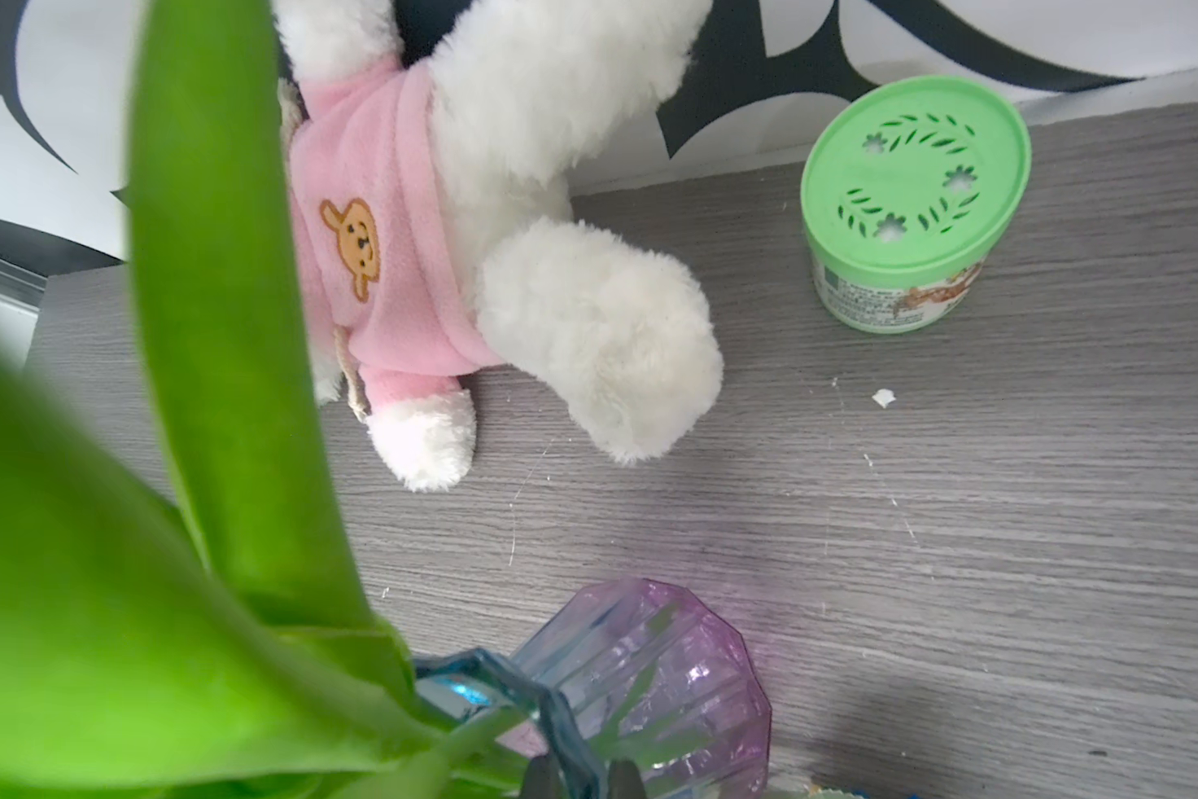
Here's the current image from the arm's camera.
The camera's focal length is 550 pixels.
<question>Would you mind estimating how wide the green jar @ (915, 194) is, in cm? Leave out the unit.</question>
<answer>6.9</answer>
